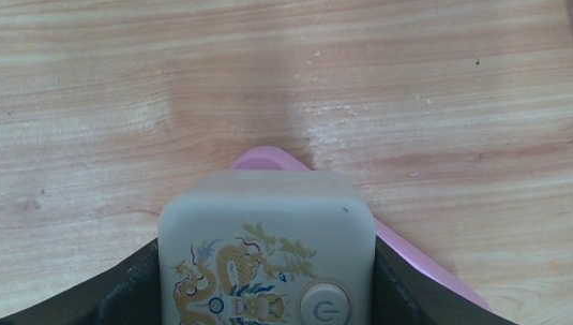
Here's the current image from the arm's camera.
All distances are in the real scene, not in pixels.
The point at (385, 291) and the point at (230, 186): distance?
5.0 cm
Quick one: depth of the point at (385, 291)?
11.1 cm
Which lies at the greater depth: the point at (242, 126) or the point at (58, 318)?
the point at (242, 126)
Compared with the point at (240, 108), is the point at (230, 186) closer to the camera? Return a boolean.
true
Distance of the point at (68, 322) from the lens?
7.9 cm
